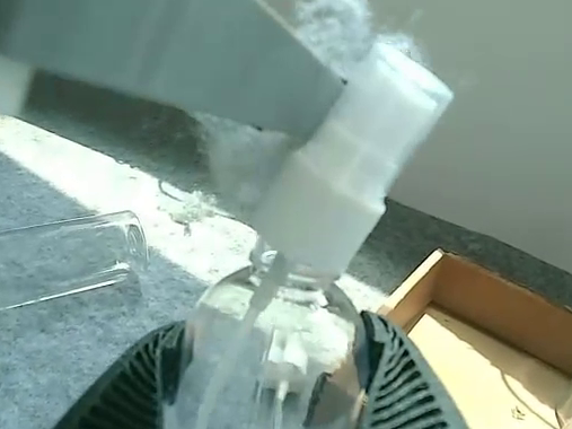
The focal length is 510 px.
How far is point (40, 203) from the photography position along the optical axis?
0.376m

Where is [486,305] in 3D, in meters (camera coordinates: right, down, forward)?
(0.130, 0.059, 0.328)

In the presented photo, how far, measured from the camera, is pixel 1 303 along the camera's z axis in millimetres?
283

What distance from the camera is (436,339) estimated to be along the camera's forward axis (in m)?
0.317

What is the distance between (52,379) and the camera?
24.6 centimetres

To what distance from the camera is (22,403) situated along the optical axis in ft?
0.761

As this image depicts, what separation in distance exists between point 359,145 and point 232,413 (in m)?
0.063

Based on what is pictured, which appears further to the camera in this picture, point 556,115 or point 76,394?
point 556,115

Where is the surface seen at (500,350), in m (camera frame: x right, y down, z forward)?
(0.135, 0.086, 0.319)

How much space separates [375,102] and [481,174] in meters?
0.362

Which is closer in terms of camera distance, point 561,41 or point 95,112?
point 561,41

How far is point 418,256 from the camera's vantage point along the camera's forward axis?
1.321 ft

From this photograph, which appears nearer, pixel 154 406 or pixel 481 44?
pixel 154 406

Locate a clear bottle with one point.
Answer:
(253, 414)

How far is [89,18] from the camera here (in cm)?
5.8

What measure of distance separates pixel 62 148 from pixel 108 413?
41.6 cm

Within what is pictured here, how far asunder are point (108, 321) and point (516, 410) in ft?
0.763

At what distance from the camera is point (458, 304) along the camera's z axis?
0.338 m
